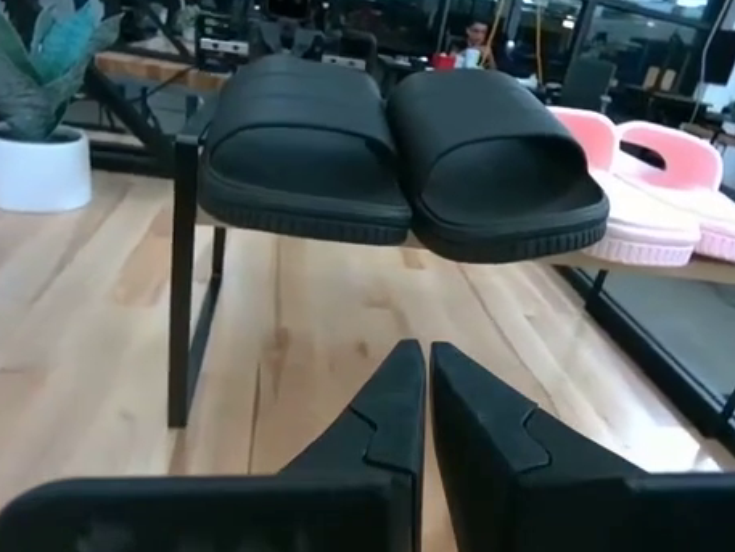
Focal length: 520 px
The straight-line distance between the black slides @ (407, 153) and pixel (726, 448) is 343 mm.
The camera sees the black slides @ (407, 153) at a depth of 268 mm.
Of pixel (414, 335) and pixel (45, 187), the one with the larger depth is pixel (45, 187).
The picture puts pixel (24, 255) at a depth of 478 mm.
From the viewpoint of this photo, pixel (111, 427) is 319 mm away.
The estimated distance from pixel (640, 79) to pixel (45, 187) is 4388 mm.
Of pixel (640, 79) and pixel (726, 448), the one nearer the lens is pixel (726, 448).
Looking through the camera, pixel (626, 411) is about 416 mm away.
